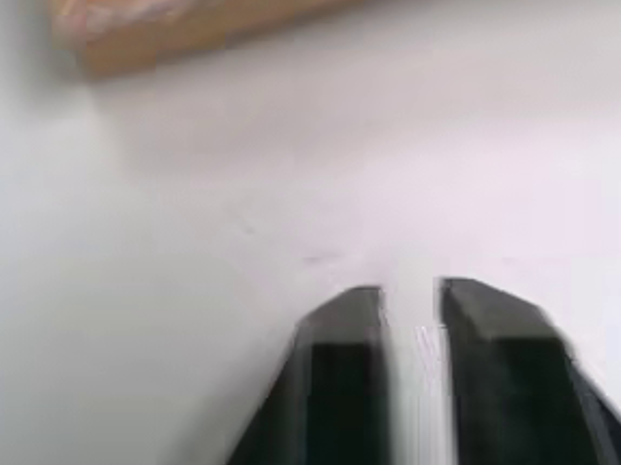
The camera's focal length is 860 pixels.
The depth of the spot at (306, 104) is 129 mm.
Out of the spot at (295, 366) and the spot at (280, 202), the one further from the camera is the spot at (280, 202).
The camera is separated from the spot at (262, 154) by 126 mm.
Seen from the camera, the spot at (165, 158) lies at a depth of 125 mm.
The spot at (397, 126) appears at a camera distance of 128 mm.
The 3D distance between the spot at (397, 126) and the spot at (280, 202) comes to 22 mm.
